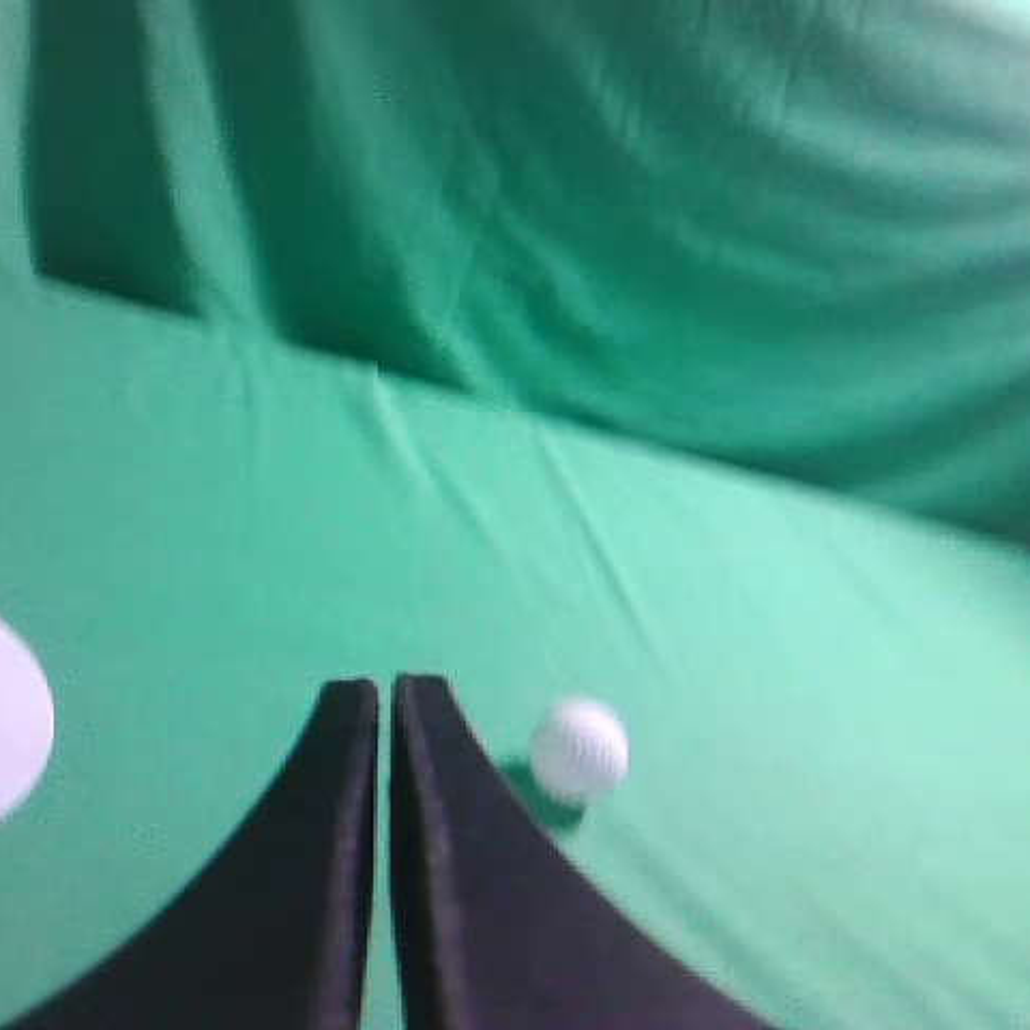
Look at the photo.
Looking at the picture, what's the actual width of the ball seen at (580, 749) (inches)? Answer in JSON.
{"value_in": 1.5}
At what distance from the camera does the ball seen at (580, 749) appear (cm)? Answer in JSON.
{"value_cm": 42.7}
